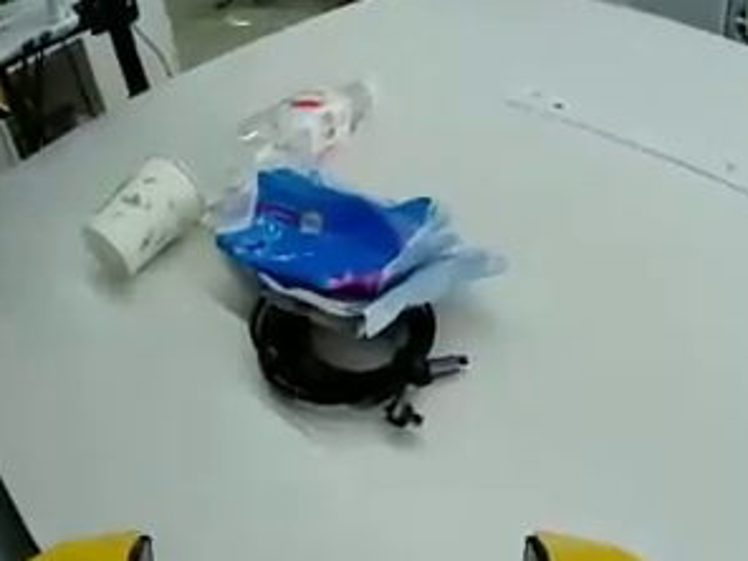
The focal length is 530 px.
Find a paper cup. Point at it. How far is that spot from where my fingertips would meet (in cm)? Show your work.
Where the fingertips would meet: at (368, 519), depth: about 12.8 cm
Paper cup: at (155, 205), depth: about 37.3 cm
Ahead = object depth - fingertip depth = 37.3 - 12.8 = 24.5 cm
Right of the fingertips: about -13.5 cm
Down from the fingertips: about -12.6 cm
Distance = sqrt(ahead^2 + right^2 + down^2) = sqrt(24.5^2 + (-13.5)^2 + (-12.6)^2) = 30.7 cm
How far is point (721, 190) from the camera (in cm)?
37.6
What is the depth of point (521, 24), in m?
0.729
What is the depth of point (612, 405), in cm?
25.8
